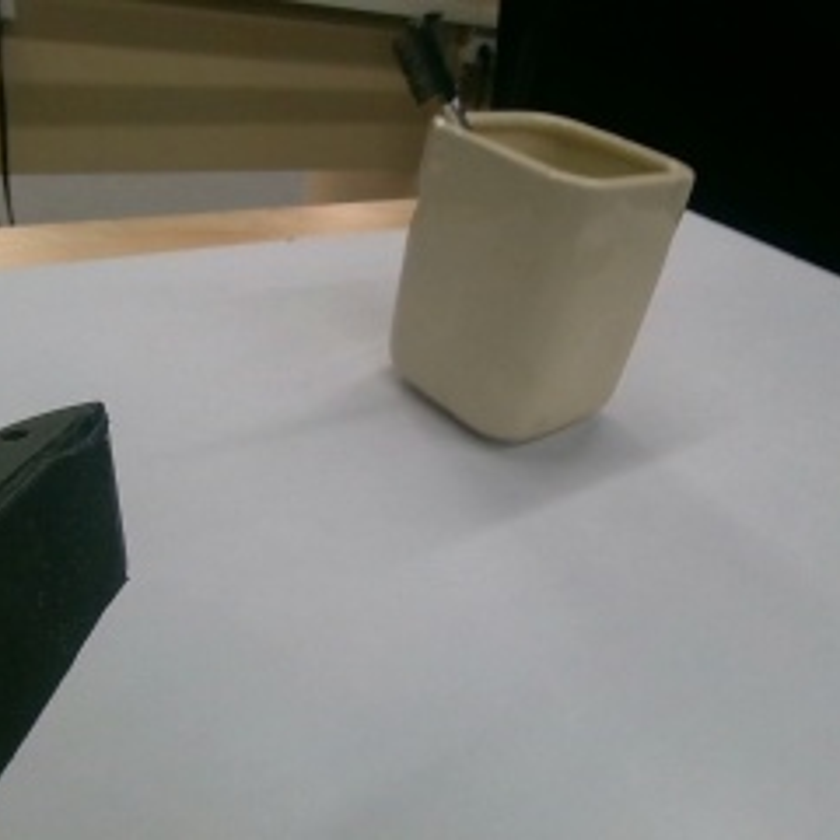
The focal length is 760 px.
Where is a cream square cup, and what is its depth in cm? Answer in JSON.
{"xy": [554, 201], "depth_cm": 24.4}
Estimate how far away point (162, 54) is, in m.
1.472
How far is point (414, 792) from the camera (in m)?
0.179
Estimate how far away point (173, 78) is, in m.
1.510
